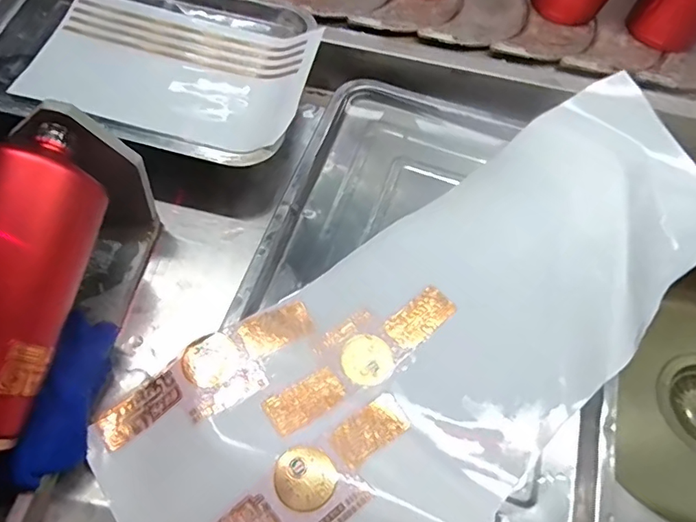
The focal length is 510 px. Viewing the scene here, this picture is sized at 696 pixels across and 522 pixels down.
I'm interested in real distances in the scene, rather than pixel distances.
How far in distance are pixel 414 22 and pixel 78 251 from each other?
1.432 ft

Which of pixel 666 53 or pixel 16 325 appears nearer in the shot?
pixel 16 325

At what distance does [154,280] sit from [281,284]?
105 mm

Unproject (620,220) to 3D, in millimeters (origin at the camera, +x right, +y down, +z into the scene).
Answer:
(239, -37, 486)

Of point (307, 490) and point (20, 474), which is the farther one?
point (307, 490)

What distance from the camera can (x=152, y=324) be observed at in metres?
0.385

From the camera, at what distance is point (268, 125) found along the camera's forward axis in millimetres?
410

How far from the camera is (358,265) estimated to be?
1.452ft

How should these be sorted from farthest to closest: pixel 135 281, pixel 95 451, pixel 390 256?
pixel 390 256, pixel 135 281, pixel 95 451

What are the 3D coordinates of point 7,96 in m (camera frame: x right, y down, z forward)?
(-0.291, -0.141, 0.398)

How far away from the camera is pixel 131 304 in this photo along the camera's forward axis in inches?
15.14

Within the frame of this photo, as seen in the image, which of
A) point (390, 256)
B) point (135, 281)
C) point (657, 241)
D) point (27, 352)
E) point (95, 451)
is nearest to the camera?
point (27, 352)

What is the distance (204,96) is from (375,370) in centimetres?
27.5

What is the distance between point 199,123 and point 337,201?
0.142 m

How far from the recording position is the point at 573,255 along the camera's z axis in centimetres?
46.5

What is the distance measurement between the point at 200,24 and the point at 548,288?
1.327 ft

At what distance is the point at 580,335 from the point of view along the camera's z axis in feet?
1.398

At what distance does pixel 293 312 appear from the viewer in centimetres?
40.5

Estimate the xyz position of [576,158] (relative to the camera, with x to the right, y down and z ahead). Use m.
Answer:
(0.215, -0.098, 0.513)

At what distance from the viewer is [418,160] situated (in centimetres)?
51.0

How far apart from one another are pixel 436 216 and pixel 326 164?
11.3 cm

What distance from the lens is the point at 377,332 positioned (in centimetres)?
41.3
